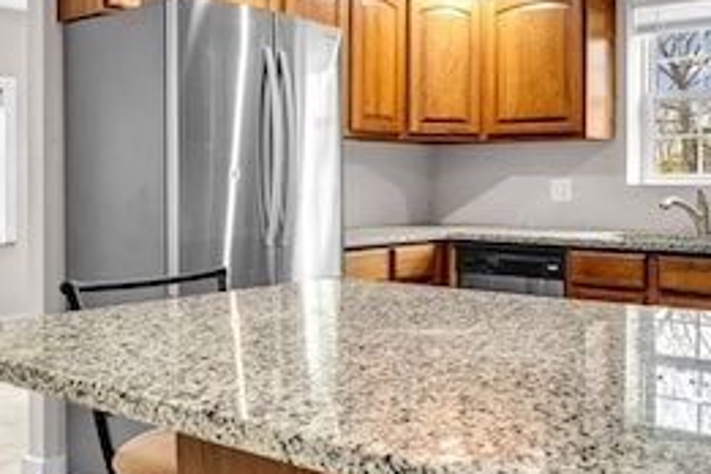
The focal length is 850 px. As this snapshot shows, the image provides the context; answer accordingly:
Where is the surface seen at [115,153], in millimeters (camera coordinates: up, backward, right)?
(316, -3238, -854)

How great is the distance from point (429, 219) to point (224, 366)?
4.15m

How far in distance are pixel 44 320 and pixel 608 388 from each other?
0.98 metres

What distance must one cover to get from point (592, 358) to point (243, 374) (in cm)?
44

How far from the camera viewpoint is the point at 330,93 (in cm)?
366

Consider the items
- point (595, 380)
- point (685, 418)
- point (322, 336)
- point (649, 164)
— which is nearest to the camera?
point (685, 418)

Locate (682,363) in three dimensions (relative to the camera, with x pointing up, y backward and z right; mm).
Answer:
(-160, -1055, 418)

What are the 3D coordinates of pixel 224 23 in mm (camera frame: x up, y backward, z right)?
(793, -3158, -467)

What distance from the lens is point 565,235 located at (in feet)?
12.7

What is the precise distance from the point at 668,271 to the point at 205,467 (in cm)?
258

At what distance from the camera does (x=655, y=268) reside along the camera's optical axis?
11.3ft

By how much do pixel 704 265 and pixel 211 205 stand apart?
1919 mm

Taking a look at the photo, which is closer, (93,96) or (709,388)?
(709,388)

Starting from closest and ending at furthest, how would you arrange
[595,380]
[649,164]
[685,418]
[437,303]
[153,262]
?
[685,418], [595,380], [437,303], [153,262], [649,164]

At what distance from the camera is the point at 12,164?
23.0ft

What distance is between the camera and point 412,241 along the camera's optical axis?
4087mm

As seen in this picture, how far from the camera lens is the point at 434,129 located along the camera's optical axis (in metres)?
4.49

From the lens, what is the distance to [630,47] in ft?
13.8

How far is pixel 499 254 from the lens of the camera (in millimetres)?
4001

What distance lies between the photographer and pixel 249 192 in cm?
328

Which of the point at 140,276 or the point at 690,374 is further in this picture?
the point at 140,276

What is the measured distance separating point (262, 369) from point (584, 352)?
420 millimetres

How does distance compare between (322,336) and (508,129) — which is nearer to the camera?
(322,336)
